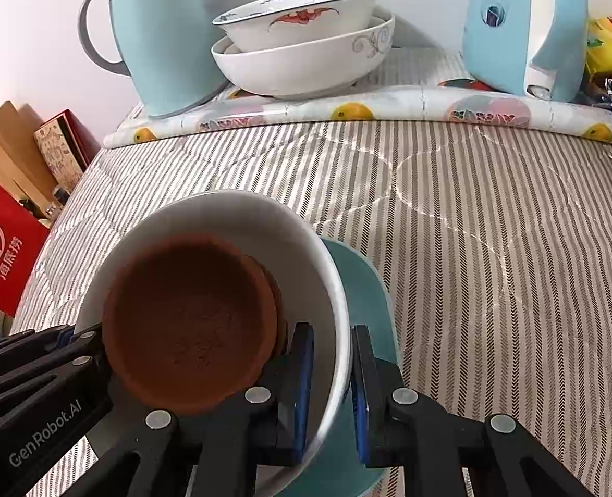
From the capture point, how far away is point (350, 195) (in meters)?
0.234

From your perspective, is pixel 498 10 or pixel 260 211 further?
pixel 498 10

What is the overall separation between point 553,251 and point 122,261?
0.252 meters

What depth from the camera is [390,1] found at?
0.317 metres

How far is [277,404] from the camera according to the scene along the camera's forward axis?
76 mm

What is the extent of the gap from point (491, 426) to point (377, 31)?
0.290m

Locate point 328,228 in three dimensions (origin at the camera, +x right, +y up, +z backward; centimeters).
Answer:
(1.5, 1.3, -21.9)

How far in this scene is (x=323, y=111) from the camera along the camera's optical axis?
0.273 m

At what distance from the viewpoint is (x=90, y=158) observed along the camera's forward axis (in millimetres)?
654

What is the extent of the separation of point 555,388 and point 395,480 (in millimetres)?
103

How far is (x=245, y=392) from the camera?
0.079 m

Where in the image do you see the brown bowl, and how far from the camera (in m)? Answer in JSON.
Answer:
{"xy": [190, 319], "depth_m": 0.126}

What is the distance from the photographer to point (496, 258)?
17.9cm

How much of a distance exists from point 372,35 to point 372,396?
274mm

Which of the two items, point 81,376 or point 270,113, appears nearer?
point 81,376

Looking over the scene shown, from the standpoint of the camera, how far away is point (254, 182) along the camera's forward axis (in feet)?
0.862

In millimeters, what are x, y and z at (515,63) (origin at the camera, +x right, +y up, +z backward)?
(196, 179, -221)

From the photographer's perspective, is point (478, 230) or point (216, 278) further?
point (478, 230)
